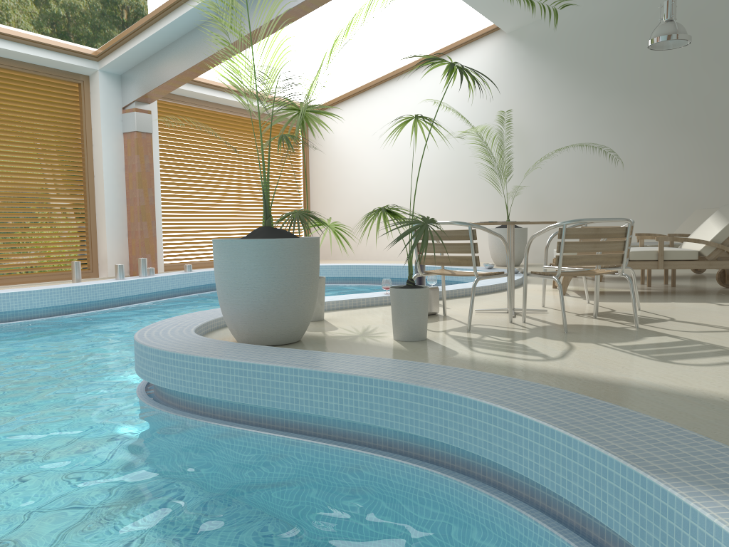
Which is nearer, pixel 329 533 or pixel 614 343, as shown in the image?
pixel 329 533

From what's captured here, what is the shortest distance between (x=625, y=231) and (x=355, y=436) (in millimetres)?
2490

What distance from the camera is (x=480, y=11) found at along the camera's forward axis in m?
10.2

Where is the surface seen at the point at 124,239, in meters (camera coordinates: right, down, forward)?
(-3.68, -0.52, 9.68)

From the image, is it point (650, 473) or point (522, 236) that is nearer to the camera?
point (650, 473)

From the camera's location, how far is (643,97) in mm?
10279

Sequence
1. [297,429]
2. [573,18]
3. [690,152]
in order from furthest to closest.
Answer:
[573,18]
[690,152]
[297,429]

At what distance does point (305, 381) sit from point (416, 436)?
1.80 feet

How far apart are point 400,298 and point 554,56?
8.71 metres

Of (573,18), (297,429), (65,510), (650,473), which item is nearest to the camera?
(650,473)

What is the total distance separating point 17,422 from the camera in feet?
10.5

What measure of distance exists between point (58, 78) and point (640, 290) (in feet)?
26.7

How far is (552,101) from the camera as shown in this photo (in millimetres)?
11047

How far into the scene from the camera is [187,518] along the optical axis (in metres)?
2.11

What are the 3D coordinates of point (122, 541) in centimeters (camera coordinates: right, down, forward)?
(-75, 83, 196)

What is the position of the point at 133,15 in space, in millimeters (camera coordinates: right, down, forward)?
(-7404, -8271, 20233)

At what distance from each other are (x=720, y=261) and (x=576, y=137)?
545 centimetres

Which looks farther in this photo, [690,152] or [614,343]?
[690,152]

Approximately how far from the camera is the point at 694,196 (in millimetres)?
9988

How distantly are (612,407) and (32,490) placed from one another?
2.12 meters

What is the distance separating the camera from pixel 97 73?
9253 mm

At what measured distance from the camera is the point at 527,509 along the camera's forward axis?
6.93 feet

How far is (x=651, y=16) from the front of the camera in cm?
1012
